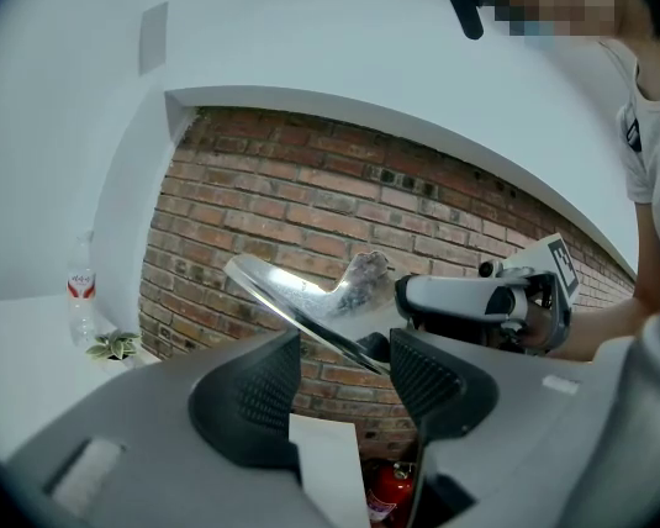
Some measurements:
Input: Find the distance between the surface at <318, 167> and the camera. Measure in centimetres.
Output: 48.0 cm.
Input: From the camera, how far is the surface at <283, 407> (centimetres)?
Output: 8.3 cm.
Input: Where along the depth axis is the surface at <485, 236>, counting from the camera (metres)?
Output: 0.485 m.
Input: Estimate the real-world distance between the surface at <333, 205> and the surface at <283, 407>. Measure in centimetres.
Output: 46.3 cm.
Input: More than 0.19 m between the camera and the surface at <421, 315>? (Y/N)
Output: N.
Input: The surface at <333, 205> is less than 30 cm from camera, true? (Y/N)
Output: N.
